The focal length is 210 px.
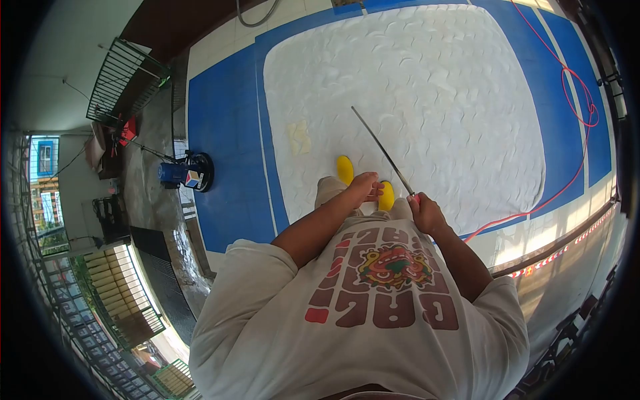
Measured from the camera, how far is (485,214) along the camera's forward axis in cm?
99.4

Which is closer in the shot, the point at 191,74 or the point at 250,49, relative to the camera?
the point at 250,49

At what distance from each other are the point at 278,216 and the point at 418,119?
1215mm

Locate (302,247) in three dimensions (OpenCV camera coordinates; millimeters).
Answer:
(-34, 148, 363)

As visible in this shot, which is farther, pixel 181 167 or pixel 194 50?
pixel 194 50

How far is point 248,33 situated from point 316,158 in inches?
54.69

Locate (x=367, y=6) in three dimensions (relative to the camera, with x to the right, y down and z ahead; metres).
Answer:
(0.376, -1.290, 1.224)

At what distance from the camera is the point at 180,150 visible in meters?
1.924

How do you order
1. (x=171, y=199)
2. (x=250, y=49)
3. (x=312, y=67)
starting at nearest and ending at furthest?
(x=312, y=67) → (x=250, y=49) → (x=171, y=199)

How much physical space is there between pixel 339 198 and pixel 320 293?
0.910 feet

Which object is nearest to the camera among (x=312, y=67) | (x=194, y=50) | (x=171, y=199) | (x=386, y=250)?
(x=386, y=250)

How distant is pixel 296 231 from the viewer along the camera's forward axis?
0.380 m

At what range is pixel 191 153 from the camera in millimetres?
1783

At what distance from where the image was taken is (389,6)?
1.159 metres

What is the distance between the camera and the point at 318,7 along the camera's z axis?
4.327 ft

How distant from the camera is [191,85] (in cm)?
180.1

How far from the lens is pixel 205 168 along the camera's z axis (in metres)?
1.682

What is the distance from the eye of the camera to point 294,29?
1405 mm

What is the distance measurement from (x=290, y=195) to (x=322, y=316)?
131.2 cm

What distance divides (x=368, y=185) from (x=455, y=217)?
3.180 ft

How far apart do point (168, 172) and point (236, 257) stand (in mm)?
1532

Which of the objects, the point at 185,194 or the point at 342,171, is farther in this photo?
the point at 185,194

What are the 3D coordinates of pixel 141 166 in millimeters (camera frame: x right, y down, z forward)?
(-2758, -31, 2244)
